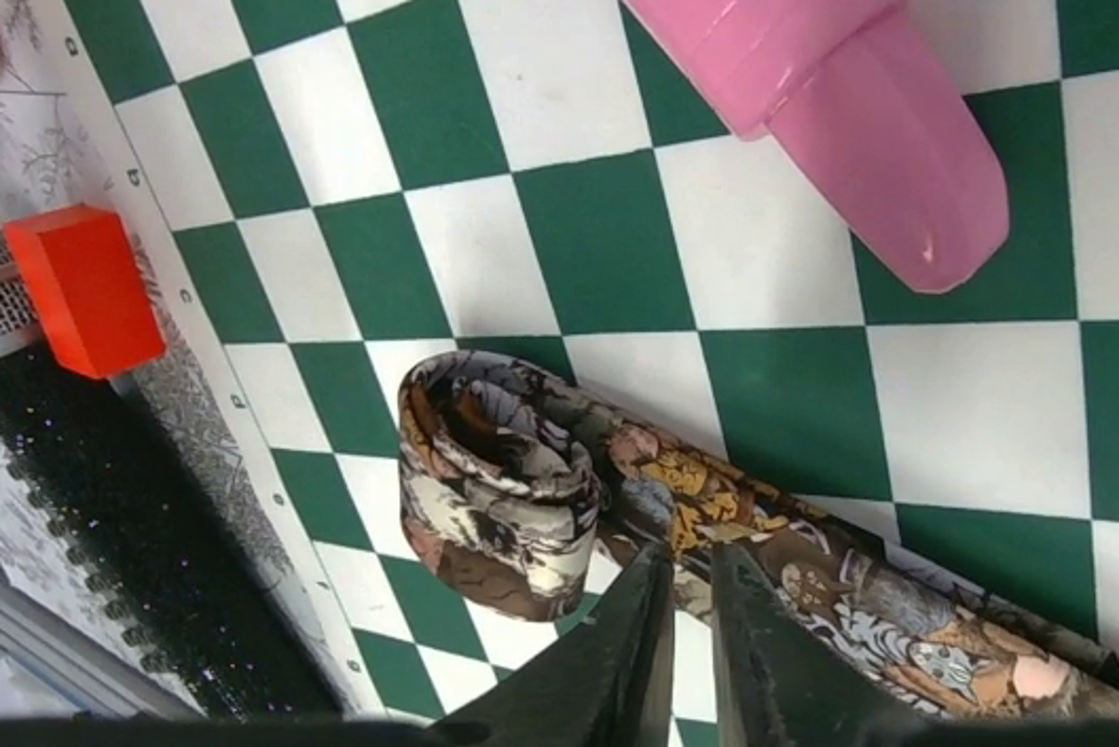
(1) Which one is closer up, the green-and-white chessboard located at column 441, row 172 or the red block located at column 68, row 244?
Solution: The green-and-white chessboard
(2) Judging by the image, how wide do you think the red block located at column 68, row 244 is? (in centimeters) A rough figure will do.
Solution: About 3 cm
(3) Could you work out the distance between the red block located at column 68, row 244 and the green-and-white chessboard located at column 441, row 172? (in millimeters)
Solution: About 159 mm
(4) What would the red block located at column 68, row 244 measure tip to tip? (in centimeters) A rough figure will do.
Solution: About 5 cm
